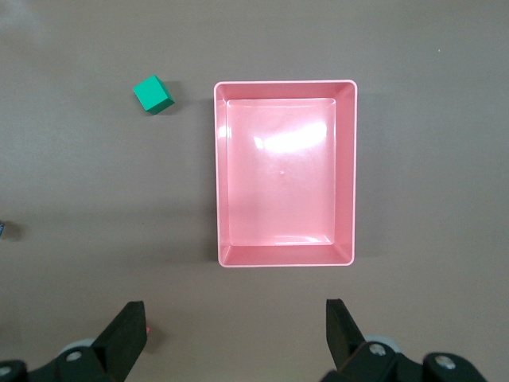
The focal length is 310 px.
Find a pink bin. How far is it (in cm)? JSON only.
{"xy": [285, 134], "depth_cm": 61.6}
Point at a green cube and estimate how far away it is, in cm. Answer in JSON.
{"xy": [154, 97], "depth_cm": 56.4}
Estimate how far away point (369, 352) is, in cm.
10.2
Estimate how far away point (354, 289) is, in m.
0.650
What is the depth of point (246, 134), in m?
0.617
